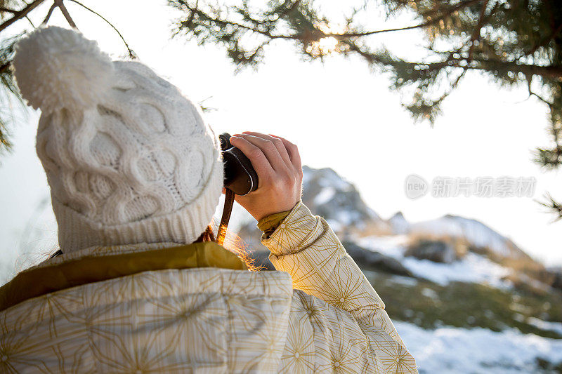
is the white knit hat at pixel <116, 144> thinner than 10 in across
Answer: Yes.
is the white pom-pom on hat at pixel <61, 70> thinner than 3 in across
Answer: No.
What is the maximum extent of the white knit hat at pixel <116, 144>? Roughly is fine. Answer in a sentence.
Answer: From one end to the other, the white knit hat at pixel <116, 144> is roughly 12 in.
Distance from the white pom-pom on hat at pixel <61, 70> to the black binoculars at pixel <237, 168>? Roughly is fine. Answer in a sentence.
Answer: The black binoculars at pixel <237, 168> and the white pom-pom on hat at pixel <61, 70> sit about 12 in from each other.
